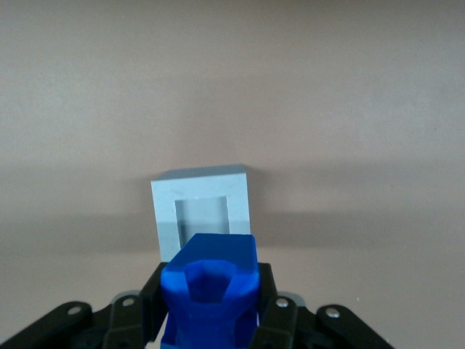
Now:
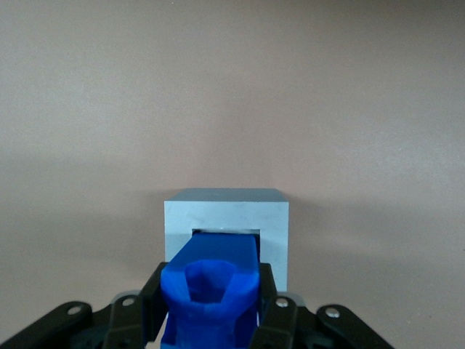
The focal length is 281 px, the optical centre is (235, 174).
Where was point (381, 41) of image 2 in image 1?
[303, 24]
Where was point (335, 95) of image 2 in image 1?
[272, 76]
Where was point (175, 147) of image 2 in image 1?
[148, 139]
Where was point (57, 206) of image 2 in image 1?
[58, 203]
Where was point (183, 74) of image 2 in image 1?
[143, 77]
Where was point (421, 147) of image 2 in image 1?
[348, 108]
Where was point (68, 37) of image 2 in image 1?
[39, 59]
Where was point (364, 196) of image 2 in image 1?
[308, 155]
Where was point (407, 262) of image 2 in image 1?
[349, 203]
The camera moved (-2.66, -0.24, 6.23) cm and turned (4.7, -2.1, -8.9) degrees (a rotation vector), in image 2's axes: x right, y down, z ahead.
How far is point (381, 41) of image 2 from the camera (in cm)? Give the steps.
In image 1: (303, 24)
Lens distortion: small
With the camera's turn undone = (303, 24) rotated by (-4.7, 2.1, 8.9) degrees = (331, 63)
Disparity in x = 331 - 381 = -50 px
Pixels from centre = 331 - 235 = 96 px
Depth = (focal length · move right - pixels from centre · move ahead) / disparity = (281 · (-2.66) - 96 · 6.23) / (-50) = (-747.46 - 598.08) / (-50) = -1345.54 / (-50) = 26.9 cm
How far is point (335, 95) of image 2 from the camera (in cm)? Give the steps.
In image 1: (272, 76)
Lens distortion: small
With the camera's turn undone = (272, 76) rotated by (-4.7, 2.1, 8.9) degrees = (294, 108)
Disparity in x = 294 - 335 = -41 px
Pixels from centre = 294 - 235 = 59 px
Depth = (focal length · move right - pixels from centre · move ahead) / disparity = (281 · (-2.66) - 59 · 6.23) / (-41) = (-747.46 - 367.57) / (-41) = -1115.03 / (-41) = 27.2 cm
